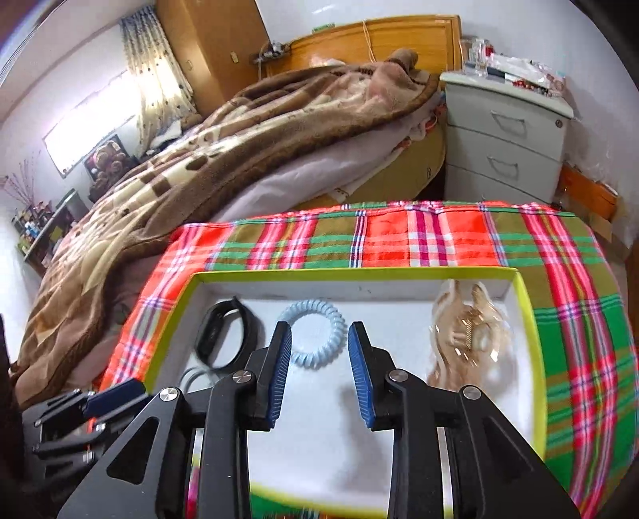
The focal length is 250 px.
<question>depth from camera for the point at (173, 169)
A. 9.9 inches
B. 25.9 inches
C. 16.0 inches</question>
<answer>B</answer>
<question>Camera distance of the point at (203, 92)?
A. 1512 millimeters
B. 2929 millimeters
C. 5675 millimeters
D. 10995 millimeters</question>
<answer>A</answer>
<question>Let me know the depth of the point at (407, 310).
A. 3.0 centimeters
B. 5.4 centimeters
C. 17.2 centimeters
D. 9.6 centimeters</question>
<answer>C</answer>
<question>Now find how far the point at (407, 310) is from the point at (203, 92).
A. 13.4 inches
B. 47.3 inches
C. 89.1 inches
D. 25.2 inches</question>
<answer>C</answer>
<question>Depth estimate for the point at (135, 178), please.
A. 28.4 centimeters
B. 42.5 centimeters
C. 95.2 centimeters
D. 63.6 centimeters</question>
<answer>C</answer>
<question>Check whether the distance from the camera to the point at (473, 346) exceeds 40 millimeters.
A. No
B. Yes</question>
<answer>B</answer>
